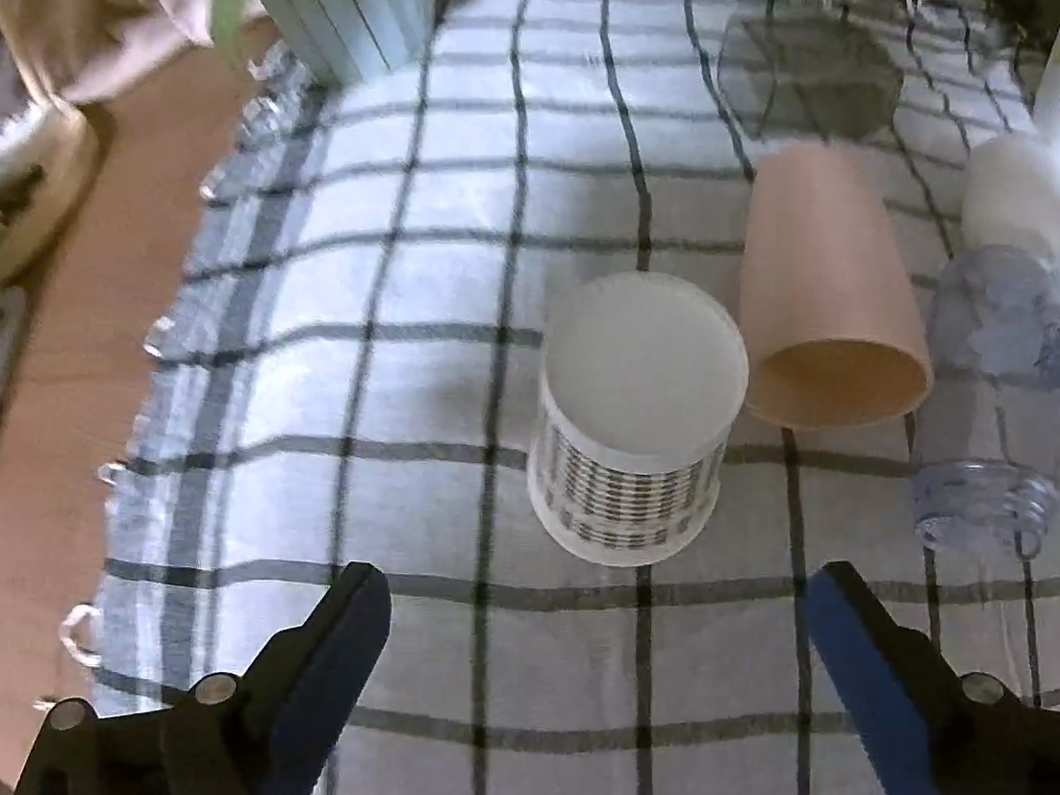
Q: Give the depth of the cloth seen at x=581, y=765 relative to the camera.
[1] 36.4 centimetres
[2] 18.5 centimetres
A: 2
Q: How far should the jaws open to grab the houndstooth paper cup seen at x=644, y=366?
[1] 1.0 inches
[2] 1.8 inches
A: 2
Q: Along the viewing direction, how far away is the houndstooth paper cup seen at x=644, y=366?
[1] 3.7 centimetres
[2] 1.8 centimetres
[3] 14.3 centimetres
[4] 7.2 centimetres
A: 3
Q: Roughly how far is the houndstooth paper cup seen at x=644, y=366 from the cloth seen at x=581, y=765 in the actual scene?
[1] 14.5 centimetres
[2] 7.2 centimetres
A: 1
